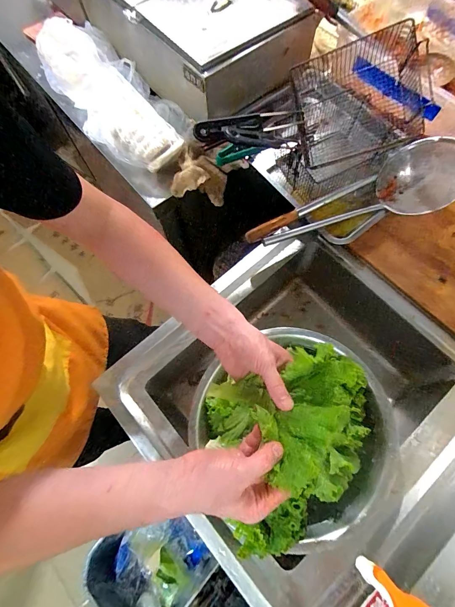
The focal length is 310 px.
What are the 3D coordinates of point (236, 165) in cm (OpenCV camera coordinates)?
(2.2, -32.9, 73.4)

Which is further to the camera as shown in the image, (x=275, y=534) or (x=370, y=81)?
(x=370, y=81)

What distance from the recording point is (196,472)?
1.087 ft

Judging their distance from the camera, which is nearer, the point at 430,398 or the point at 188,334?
the point at 188,334

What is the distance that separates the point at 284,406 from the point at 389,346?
531mm

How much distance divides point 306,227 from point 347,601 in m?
0.649

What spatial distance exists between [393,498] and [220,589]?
0.528 metres

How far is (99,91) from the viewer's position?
717mm

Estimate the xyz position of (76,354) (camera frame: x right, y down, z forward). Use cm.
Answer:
(-30.0, 10.1, 61.2)

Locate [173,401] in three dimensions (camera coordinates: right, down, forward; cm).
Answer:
(-13.4, 24.6, 77.3)

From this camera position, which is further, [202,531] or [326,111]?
[326,111]

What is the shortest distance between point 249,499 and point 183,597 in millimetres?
720

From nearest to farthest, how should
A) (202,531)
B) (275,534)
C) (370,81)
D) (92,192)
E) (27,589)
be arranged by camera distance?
1. (92,192)
2. (275,534)
3. (202,531)
4. (370,81)
5. (27,589)

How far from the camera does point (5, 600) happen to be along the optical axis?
40.69 inches

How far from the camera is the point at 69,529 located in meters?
0.314

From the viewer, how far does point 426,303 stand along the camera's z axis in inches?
24.84

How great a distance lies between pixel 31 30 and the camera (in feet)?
2.637

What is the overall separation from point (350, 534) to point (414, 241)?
56.8 centimetres

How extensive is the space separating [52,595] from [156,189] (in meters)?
1.351

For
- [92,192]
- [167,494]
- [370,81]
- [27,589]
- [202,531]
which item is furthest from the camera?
[27,589]

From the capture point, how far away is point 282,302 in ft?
2.925

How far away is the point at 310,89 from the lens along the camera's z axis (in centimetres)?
68.2

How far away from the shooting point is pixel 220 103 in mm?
826
